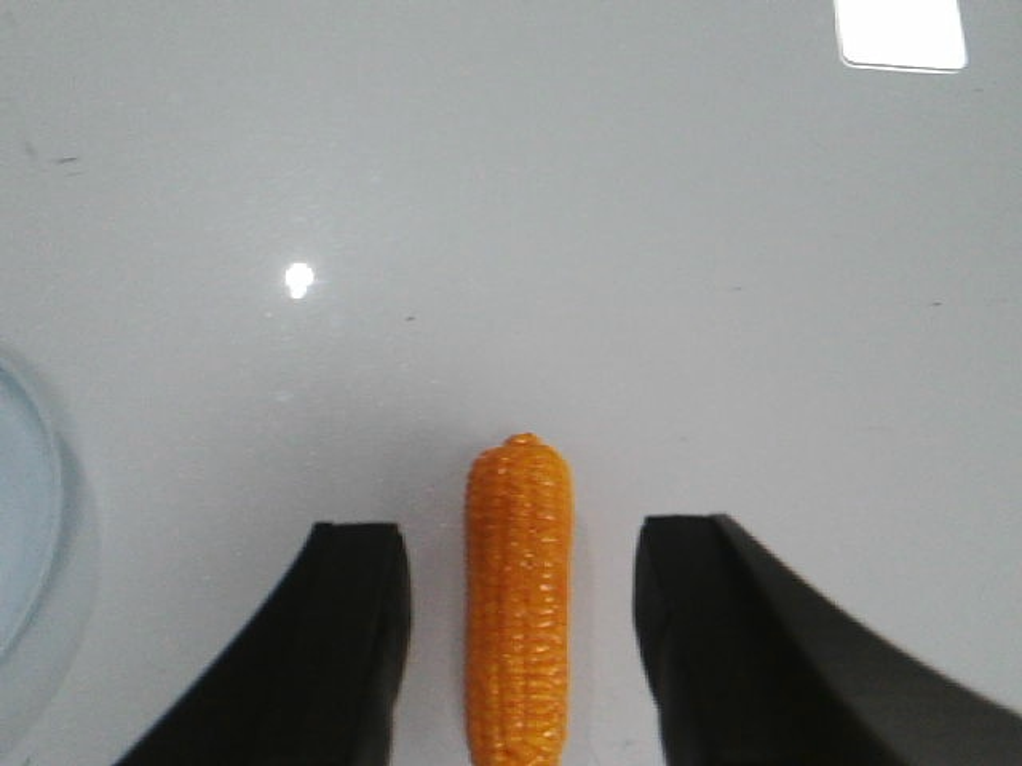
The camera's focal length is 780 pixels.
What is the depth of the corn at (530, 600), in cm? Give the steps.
Real span: about 3.7 cm
Edges: (468, 600), (567, 600)
Apparent span = 567 - 468 = 99 px
Distance from the camera = focal length * real span / apparent span = 780 * 3.7 / 99 = 29.2 cm
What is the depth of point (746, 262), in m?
0.40
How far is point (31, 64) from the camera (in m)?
0.43
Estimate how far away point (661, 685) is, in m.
0.09
